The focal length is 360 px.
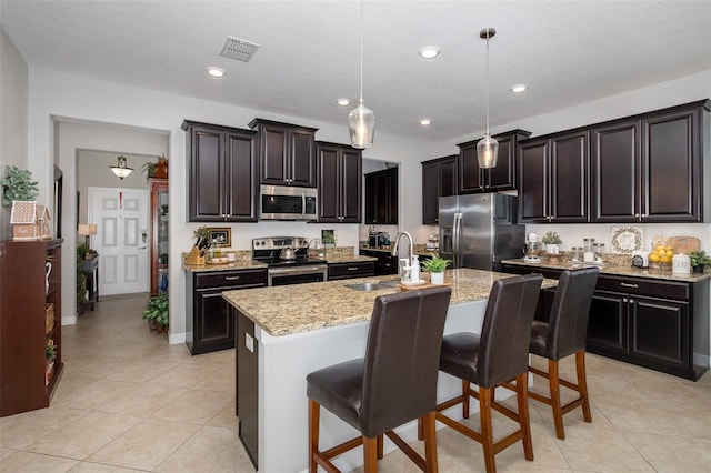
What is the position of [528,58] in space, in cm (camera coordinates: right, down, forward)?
(153, -158, 316)

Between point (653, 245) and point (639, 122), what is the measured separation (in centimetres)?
133

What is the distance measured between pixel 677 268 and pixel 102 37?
5.42 meters

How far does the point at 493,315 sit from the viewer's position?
1814 mm

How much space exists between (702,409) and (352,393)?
2.90 metres

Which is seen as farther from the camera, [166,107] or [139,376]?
[166,107]

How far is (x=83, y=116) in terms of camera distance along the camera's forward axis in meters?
3.67

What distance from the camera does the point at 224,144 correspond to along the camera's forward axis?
409cm

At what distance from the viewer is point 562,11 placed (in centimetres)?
248

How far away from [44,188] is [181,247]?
1369mm

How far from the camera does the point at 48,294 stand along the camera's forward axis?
9.58 feet

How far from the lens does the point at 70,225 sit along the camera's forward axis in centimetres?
511

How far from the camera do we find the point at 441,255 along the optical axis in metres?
5.32

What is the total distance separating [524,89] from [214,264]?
12.9 ft

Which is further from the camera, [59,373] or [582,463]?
[59,373]

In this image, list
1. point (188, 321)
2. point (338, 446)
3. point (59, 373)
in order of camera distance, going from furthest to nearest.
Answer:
1. point (188, 321)
2. point (59, 373)
3. point (338, 446)

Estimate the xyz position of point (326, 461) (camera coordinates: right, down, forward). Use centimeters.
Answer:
(-14, 104, 165)

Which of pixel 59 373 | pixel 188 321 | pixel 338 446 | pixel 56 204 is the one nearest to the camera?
pixel 338 446

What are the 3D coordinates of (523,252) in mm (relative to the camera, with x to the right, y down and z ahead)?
(2343, 224, 4957)

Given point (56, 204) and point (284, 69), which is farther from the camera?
point (56, 204)

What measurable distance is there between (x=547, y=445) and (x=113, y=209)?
803 centimetres

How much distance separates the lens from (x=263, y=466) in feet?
5.84

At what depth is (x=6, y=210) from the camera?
2.79 metres
